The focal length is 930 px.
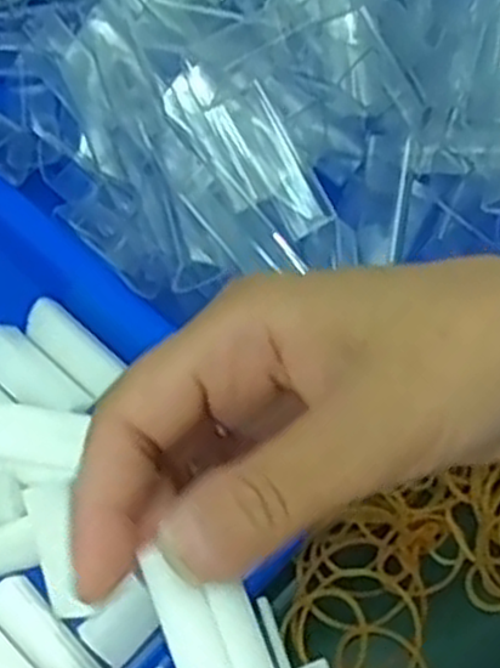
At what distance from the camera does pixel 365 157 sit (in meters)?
0.36

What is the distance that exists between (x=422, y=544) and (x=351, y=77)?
6.81 inches

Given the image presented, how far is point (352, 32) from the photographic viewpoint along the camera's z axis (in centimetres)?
34.9

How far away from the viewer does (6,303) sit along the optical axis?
0.37 meters

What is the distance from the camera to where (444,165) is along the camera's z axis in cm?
35.3

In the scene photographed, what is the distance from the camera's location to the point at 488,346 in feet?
0.66

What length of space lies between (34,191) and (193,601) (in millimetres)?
216

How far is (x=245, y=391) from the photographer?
21.9cm

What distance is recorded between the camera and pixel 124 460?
0.698 feet

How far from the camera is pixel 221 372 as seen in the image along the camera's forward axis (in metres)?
0.22

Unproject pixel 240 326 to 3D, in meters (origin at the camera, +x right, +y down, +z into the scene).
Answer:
(-0.002, -0.001, 0.215)

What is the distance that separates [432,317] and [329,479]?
42 mm

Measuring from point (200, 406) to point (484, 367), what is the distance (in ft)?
0.21

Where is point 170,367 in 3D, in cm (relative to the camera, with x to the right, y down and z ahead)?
(-1.8, 0.8, 21.5)

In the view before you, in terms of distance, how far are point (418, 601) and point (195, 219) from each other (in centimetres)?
16.6

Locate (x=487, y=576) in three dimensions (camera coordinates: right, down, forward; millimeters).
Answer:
(83, 86, 322)

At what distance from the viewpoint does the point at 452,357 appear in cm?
20.0
